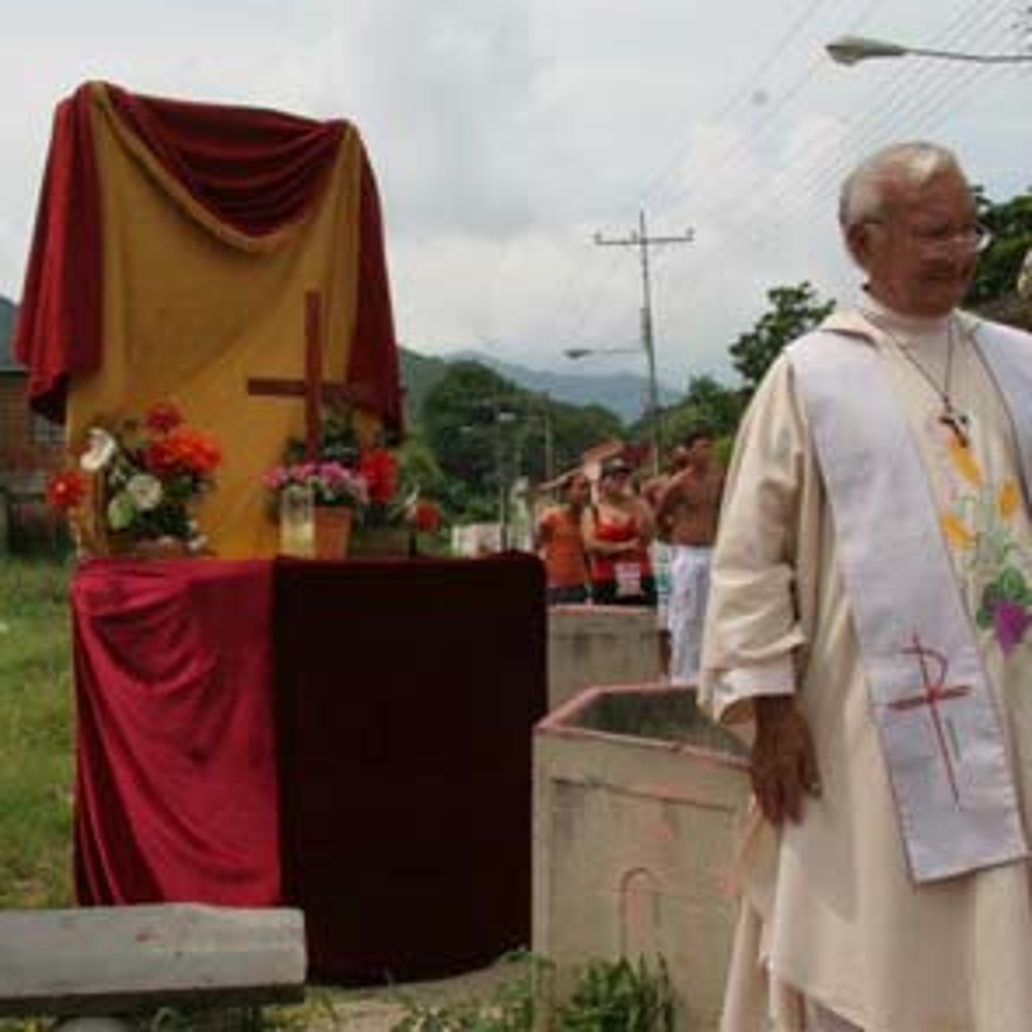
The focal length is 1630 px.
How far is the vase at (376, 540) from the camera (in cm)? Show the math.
Endpoints: (350, 543), (411, 542)
Physical span ≈ 22.2 cm
Span in pixels = √((411 - 350)² + (543 - 542)²) = 61 px
Distance = focal length × physical span / span in pixels = 1630 × 22.2 / 61 = 593.2 cm
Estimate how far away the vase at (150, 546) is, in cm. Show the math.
Endpoints: (116, 546), (193, 546)
Physical span ≈ 27.5 cm
Span in pixels = 193 - 116 = 77 px
Distance = focal length × physical span / span in pixels = 1630 × 27.5 / 77 = 582.1 cm
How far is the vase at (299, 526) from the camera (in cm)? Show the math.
Endpoints: (296, 484), (297, 558)
Physical span ≈ 26.5 cm
Span in pixels = √((297 - 296)² + (558 - 484)²) = 74 px
Distance = focal length × physical span / span in pixels = 1630 × 26.5 / 74 = 583.7 cm
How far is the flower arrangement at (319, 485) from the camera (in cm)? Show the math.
Endpoints: (270, 477), (367, 485)
Physical span ≈ 35.1 cm
Span in pixels = √((367 - 270)² + (485 - 477)²) = 97 px
Distance = focal length × physical span / span in pixels = 1630 × 35.1 / 97 = 589.8 cm
